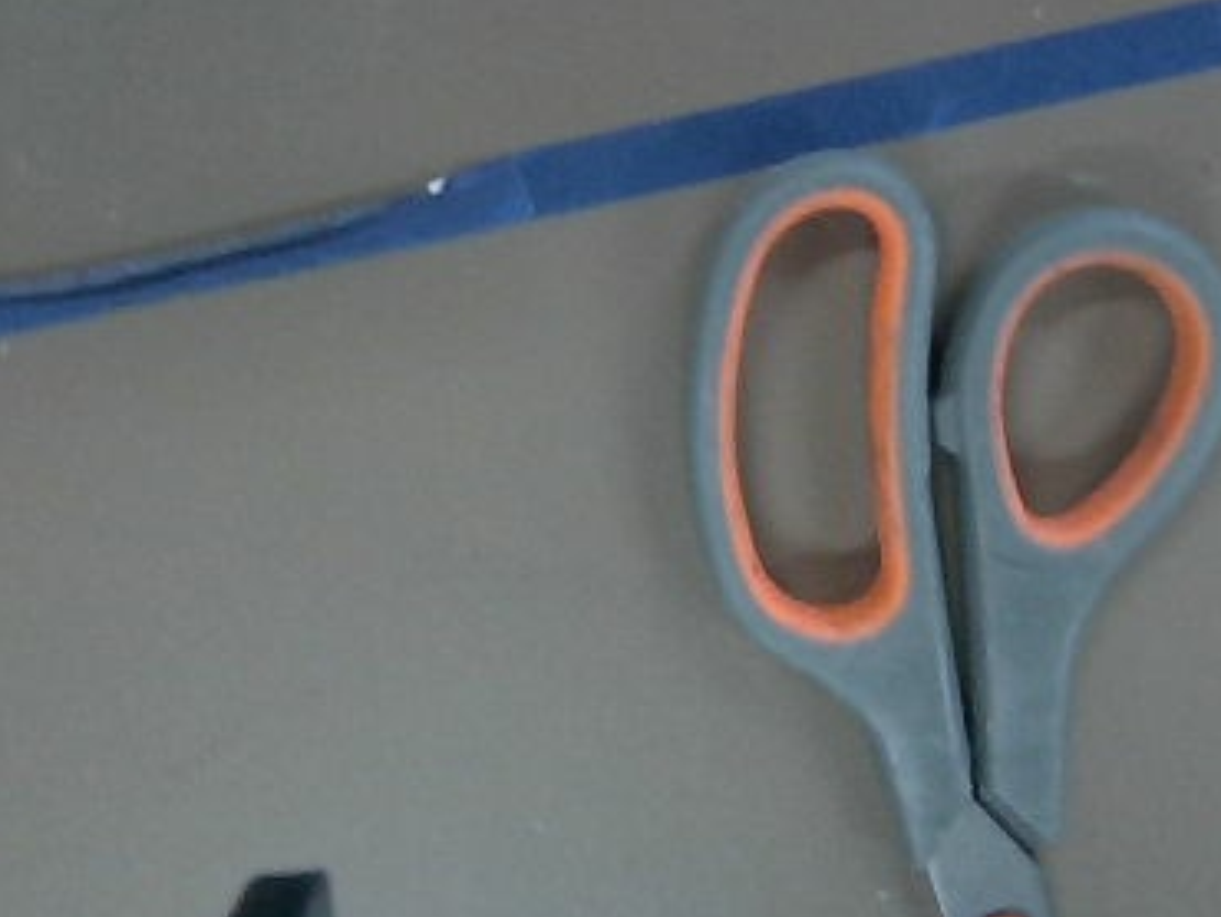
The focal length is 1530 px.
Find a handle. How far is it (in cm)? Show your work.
Position in the image: (872, 648)
Opposite edges: (699, 518), (930, 502)
Apparent size = √((930 - 699)² + (518 - 502)²) = 232 px
Actual size ≈ 3.2 cm
Depth = focal length × actual size / apparent size = 1530 × 3.2 / 232 = 21.1 cm
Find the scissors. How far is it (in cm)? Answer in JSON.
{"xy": [975, 773], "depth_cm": 22.2}
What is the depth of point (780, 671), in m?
0.224
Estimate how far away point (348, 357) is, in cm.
21.4
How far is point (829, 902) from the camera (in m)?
0.229
